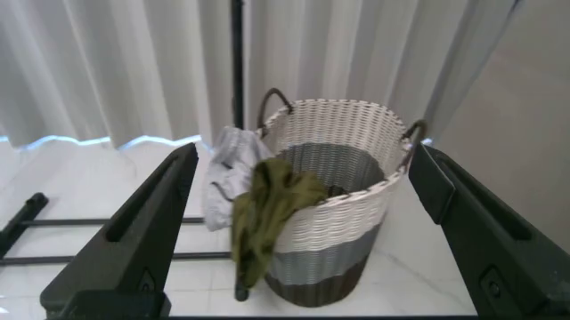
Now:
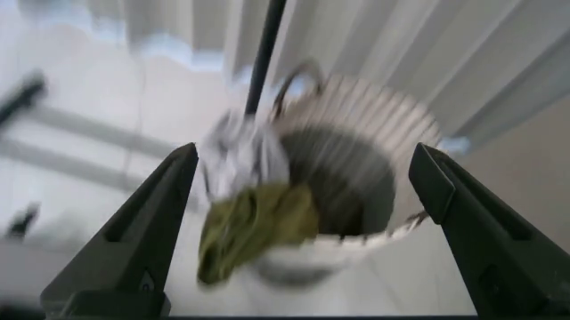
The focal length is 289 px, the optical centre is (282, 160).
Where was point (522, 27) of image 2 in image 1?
[426, 27]
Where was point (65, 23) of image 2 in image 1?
[52, 142]
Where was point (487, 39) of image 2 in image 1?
[406, 43]
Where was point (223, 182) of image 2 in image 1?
[236, 185]
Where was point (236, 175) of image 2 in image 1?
[246, 175]
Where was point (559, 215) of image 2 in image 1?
[527, 151]
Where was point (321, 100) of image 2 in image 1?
[294, 117]
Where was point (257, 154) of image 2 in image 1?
[258, 154]
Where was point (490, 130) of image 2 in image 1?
[445, 115]
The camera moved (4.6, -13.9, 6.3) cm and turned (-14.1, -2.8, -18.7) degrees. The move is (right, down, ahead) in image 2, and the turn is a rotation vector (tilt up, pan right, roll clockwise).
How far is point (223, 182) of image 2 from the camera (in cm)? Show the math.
Match in image 1: (236, 185)
Lens distortion: small
Without the rotation = (236, 185) rotated by (14.1, 2.8, 18.7) degrees = (256, 101)
Parallax in y = 101 − 182 = -81 px
Pixels from centre = 101 − 160 = -59 px
Depth = (focal length × move down − pixels from centre × move ahead) ÷ parallax = (289 × (-13.9) − (-59) × 6.3) ÷ (-81) = (-4017.1 − (-371.7)) ÷ (-81) = -3645.4 ÷ (-81) = 45.0 cm
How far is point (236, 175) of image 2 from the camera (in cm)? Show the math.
Match in image 1: (246, 175)
Lens distortion: small
Without the rotation = (246, 175) rotated by (14.1, 2.8, 18.7) degrees = (268, 94)
Parallax in y = 94 − 175 = -81 px
Pixels from centre = 94 − 160 = -66 px
Depth = (focal length × move down − pixels from centre × move ahead) ÷ parallax = (289 × (-13.9) − (-66) × 6.3) ÷ (-81) = (-4017.1 − (-415.8)) ÷ (-81) = -3601.3 ÷ (-81) = 44.5 cm
